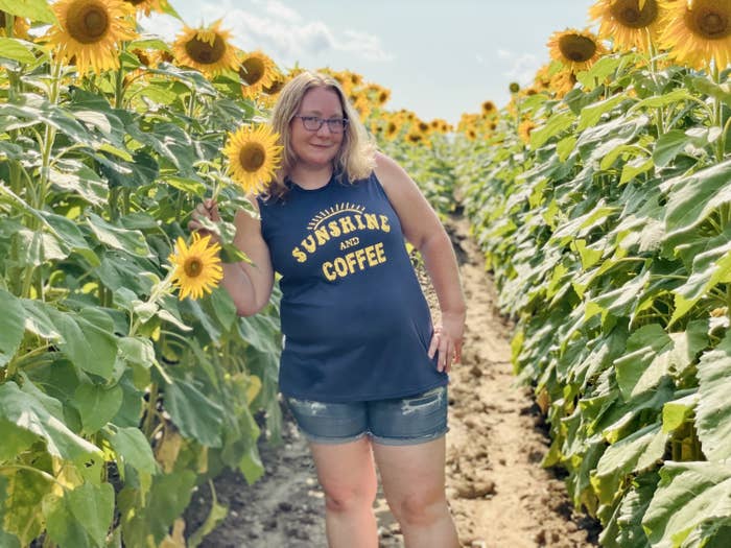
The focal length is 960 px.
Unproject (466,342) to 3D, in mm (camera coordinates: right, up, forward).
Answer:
(796, -544, 7582)

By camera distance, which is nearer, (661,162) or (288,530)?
(661,162)

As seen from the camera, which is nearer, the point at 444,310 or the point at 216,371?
the point at 444,310

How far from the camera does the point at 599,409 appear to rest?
118 inches

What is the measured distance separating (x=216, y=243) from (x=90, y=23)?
646 millimetres

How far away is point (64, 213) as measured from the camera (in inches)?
126

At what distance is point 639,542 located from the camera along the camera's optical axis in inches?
101

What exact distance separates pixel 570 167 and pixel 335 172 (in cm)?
129

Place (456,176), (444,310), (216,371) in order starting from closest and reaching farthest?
(444,310)
(216,371)
(456,176)

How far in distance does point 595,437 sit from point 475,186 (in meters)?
10.4

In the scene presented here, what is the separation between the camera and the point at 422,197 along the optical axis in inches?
122

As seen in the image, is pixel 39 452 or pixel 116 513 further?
pixel 116 513

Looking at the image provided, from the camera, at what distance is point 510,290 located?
5457 millimetres

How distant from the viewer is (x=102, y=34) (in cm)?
247

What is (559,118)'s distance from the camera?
11.1 feet

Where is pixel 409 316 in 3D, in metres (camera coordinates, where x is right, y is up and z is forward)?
(0.13, -0.13, 2.89)

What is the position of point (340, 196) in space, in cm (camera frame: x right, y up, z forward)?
(-7, 23, 288)

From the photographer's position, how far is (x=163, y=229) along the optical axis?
3.18 meters

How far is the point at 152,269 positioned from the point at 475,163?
1379 centimetres

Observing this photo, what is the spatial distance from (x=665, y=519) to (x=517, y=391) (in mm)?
4325

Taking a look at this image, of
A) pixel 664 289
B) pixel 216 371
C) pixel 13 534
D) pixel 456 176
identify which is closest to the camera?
pixel 13 534

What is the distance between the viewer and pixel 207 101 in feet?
11.4

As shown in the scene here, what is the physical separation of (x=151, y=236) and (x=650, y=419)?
65.9 inches
